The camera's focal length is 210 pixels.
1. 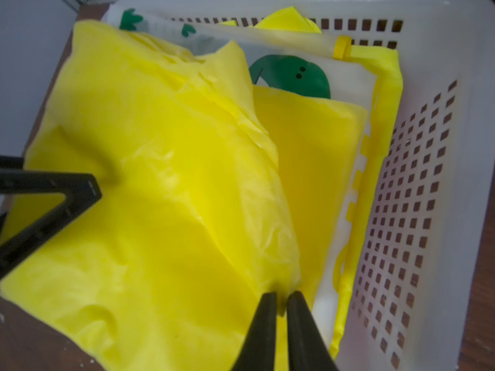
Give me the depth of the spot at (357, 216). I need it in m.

0.134

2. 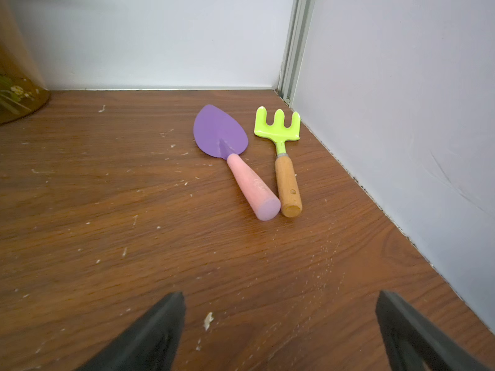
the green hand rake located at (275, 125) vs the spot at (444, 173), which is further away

green hand rake located at (275, 125)

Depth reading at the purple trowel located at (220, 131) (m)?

0.322

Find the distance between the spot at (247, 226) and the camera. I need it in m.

0.222

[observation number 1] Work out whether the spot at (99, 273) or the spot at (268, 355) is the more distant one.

spot at (99, 273)

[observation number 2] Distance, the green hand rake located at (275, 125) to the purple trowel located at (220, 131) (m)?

0.091

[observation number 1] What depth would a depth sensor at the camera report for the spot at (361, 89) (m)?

0.147

